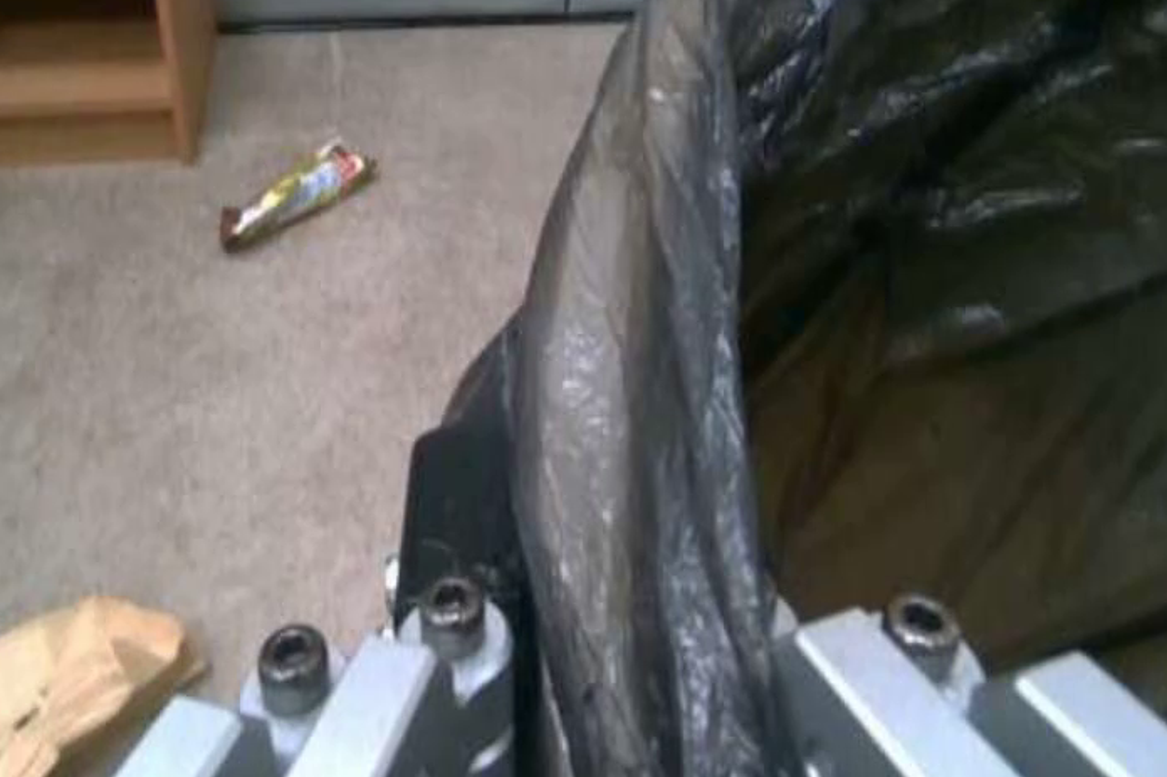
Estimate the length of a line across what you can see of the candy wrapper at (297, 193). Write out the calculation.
Physical span ≈ 19.2 cm
Opposite edges: (220, 238), (361, 156)
Span in the image = √((361 − 220)² + (238 − 156)²) = 163 px
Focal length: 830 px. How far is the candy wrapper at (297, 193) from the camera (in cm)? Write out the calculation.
Depth = focal length × physical span / span in the image = 830 × 19.2 / 163 = 97.8 cm
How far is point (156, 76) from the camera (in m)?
1.028
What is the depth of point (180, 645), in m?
0.567
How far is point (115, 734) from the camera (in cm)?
53.3
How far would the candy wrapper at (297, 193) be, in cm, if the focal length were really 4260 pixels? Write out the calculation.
Depth = focal length × physical span / span in the image = 4260 × 19.2 / 163 = 501.8 cm
